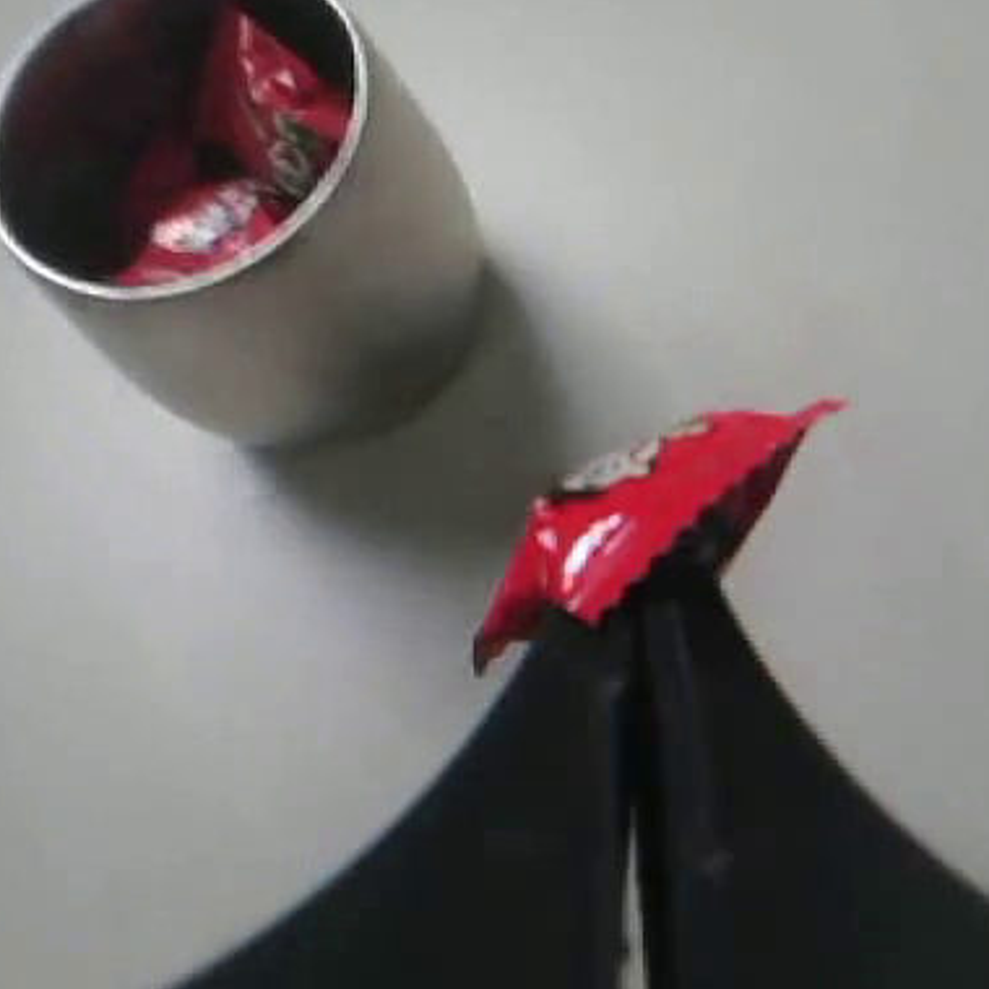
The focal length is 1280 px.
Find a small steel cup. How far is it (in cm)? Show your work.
Position in the image: (324, 331)
Edges: (81, 3), (398, 419)
Size in the image = sqrt((398 - 81)^2 + (419 - 3)^2) = 523 px
Actual size: about 9.6 cm
Depth = focal length * actual size / size in the image = 1280 * 9.6 / 523 = 23.5 cm
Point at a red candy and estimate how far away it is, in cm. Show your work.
Position in the image: (219, 219)
Edges: (131, 263), (273, 192)
Size in the image = sqrt((273 - 131)^2 + (263 - 192)^2) = 159 px
Actual size: about 2.7 cm
Depth = focal length * actual size / size in the image = 1280 * 2.7 / 159 = 21.7 cm
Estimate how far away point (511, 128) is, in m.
0.298
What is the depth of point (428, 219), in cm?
23.4
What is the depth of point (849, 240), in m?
0.271
